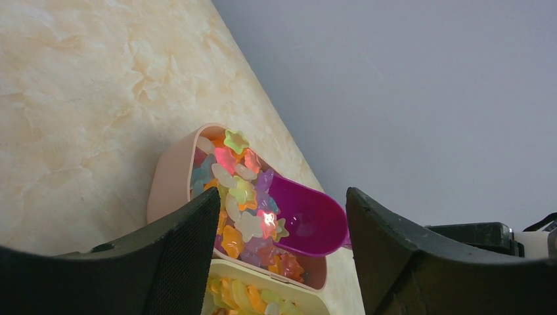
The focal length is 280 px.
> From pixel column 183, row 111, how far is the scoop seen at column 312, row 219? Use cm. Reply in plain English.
The distance of pixel column 183, row 111 from the scoop seen at column 312, row 219 is about 15.2 centimeters.
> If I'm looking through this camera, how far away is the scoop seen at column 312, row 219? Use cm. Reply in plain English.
The z-distance from the camera to the scoop seen at column 312, row 219 is 26.1 centimeters.
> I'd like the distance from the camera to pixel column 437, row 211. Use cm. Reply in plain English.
In this image, the depth of pixel column 437, row 211 is roughly 57.8 centimeters.
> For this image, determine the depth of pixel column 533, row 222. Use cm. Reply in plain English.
As far as I can tell, pixel column 533, row 222 is 54.4 centimeters from the camera.
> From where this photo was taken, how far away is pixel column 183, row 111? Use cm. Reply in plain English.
From where the picture was taken, pixel column 183, row 111 is about 25.1 centimeters away.
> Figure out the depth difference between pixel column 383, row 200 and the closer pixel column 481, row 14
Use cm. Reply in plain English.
The depth of pixel column 383, row 200 exceeds that of pixel column 481, row 14 by 18.2 centimeters.
